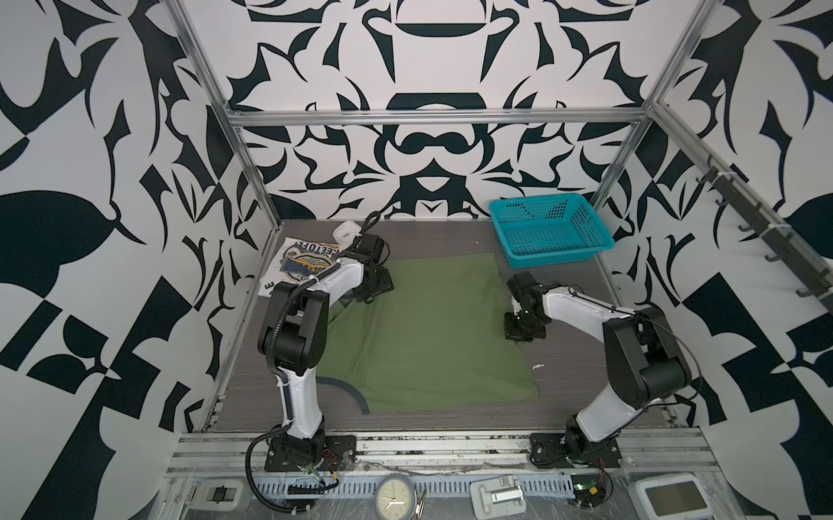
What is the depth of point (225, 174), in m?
0.964
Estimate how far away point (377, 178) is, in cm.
116.0
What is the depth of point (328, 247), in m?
1.116
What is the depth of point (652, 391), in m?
0.465
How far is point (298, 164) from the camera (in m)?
1.095
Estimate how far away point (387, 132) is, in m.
1.015
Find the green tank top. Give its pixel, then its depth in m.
(444, 335), 0.945 m
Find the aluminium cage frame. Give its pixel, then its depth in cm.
(239, 119), 95.3 cm
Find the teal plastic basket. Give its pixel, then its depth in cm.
(559, 228), 121.7 cm
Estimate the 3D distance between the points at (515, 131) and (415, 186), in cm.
37.0
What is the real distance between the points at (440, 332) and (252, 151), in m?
0.824
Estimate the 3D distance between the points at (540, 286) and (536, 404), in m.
0.323
